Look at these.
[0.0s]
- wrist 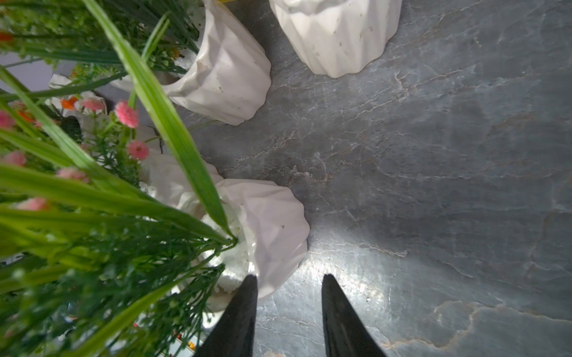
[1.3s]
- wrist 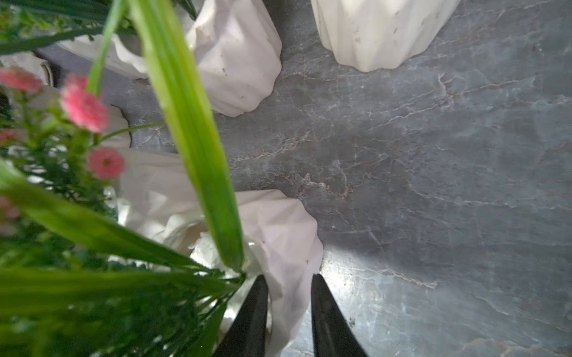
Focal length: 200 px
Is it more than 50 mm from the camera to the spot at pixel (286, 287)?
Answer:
Yes.
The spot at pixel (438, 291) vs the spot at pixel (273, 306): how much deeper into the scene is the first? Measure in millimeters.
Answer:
50 mm.
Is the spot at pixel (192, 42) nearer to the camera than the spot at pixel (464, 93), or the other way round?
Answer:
The spot at pixel (192, 42).
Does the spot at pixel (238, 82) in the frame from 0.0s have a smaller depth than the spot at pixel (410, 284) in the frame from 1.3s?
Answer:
No.
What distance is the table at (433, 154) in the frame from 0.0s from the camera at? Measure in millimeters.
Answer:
148 mm.
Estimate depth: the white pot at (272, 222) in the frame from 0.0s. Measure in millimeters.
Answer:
133 mm.
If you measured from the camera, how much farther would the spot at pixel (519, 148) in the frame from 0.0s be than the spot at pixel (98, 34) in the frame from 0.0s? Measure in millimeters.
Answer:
24 mm.
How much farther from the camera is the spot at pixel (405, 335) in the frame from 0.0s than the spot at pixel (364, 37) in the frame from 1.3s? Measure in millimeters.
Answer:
34 mm.
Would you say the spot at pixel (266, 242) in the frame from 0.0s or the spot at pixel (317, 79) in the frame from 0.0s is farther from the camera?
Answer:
The spot at pixel (317, 79) in the frame from 0.0s.
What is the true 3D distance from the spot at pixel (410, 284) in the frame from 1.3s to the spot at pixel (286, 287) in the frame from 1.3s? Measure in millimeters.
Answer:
104 mm.
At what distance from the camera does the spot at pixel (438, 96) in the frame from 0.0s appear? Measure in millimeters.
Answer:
149 mm.
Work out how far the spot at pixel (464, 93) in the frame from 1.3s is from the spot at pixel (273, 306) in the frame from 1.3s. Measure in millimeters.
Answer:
166 mm.
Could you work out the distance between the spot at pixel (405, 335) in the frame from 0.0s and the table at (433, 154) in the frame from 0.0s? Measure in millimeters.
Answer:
127 mm.
